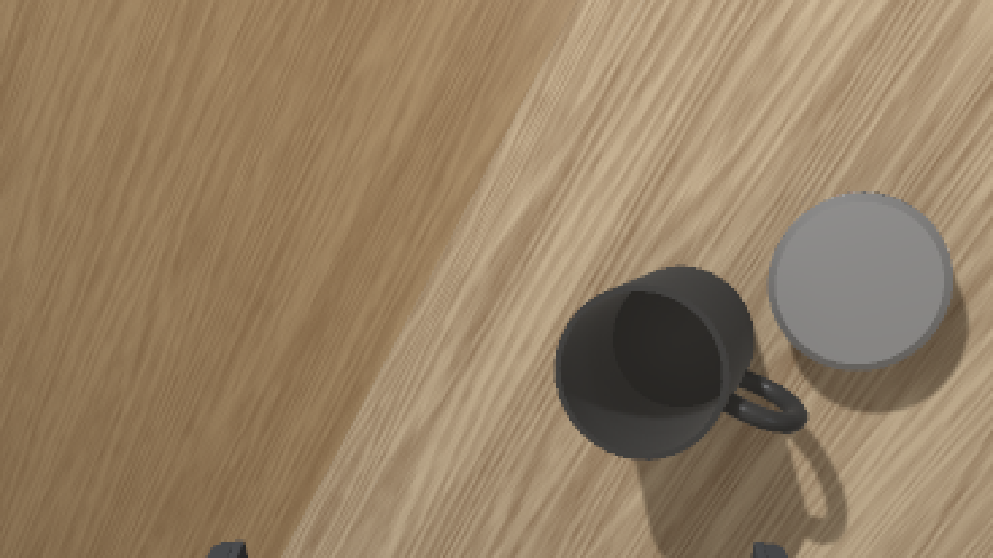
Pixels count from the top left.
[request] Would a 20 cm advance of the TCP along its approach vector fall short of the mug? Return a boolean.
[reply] true
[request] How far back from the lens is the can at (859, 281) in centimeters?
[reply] Estimated at 47.9 cm.
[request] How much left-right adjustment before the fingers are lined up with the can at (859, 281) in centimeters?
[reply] 15.1 cm right.
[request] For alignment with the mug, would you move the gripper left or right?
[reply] Right for the mug.
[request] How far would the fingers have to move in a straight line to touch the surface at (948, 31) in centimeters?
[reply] Looks like 41.4 cm.
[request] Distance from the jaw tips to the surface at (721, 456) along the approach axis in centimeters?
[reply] 31.1 cm in the pointing direction.
